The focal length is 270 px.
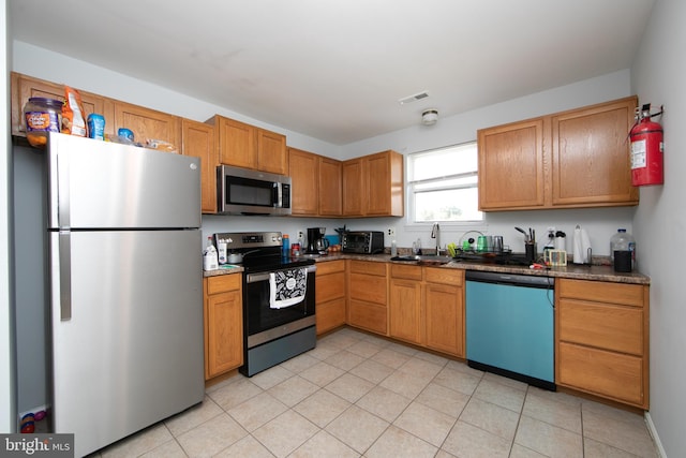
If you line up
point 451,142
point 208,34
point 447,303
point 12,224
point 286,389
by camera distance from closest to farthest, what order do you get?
point 12,224 < point 208,34 < point 286,389 < point 447,303 < point 451,142

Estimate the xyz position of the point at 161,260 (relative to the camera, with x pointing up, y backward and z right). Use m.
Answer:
(-0.20, -1.79, -1.18)

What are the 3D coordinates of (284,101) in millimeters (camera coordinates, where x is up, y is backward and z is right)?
(1338, -2885, -613)

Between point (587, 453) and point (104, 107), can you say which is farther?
point (104, 107)

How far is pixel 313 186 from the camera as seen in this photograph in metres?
3.68

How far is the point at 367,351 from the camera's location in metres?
2.92

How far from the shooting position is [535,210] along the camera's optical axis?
273 centimetres

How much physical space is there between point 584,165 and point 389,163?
1936 millimetres

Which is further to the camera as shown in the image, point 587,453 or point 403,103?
point 403,103

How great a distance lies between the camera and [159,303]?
178 centimetres

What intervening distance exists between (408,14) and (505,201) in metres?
1.83

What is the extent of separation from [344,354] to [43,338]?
2.34 metres

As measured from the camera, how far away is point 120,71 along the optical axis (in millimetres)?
2303

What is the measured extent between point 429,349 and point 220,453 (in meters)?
2.04

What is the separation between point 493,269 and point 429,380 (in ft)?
3.60

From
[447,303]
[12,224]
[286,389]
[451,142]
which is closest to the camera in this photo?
[12,224]

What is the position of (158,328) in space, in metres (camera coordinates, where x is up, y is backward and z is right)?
(-0.65, -1.78, -1.20)

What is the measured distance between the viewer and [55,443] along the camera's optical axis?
4.77 feet

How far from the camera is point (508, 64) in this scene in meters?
2.25

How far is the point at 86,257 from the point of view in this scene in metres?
1.53

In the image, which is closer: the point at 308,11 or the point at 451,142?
the point at 308,11

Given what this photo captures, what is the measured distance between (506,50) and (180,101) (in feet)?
9.46

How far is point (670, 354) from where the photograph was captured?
146cm
